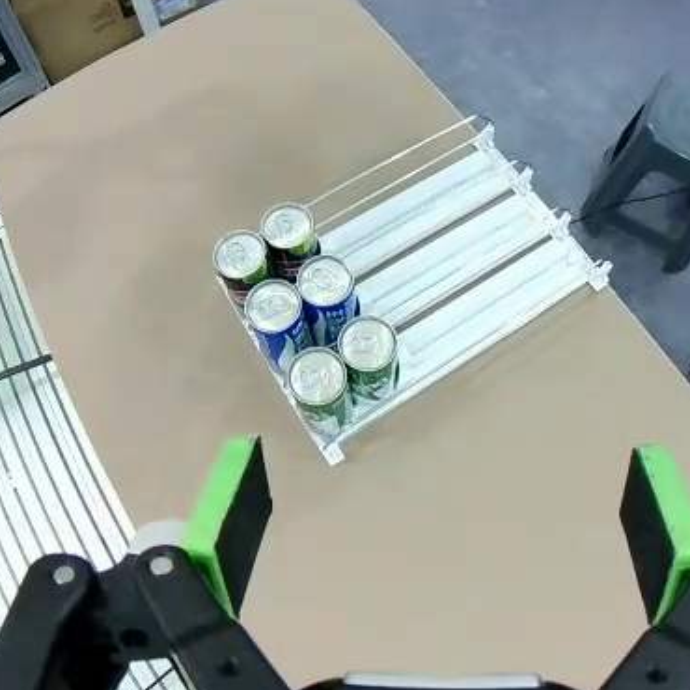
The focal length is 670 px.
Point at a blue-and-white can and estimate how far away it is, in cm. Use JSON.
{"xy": [273, 304], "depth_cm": 58.7}
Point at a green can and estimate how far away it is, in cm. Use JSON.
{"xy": [368, 342], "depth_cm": 58.1}
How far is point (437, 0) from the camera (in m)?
2.163
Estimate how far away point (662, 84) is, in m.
1.545
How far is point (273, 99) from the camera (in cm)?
86.0
